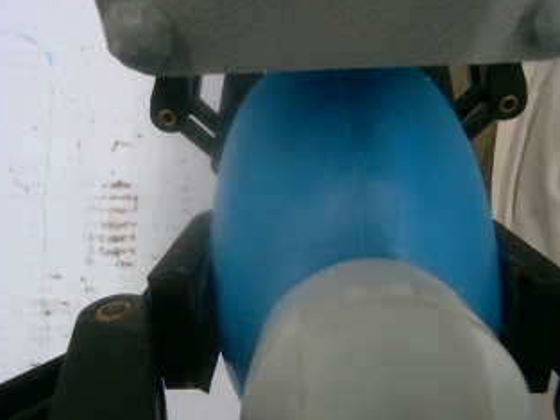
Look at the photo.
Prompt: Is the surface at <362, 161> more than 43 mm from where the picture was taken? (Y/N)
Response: Y

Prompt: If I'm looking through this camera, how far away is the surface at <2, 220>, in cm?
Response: 33.8 cm from the camera.

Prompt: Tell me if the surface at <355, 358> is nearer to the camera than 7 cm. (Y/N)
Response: Y

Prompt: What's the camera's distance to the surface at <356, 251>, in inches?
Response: Estimated at 2.6 in.

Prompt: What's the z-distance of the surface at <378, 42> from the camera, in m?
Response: The surface at <378, 42> sits about 0.043 m away.

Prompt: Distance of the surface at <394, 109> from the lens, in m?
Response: Looks like 0.073 m.

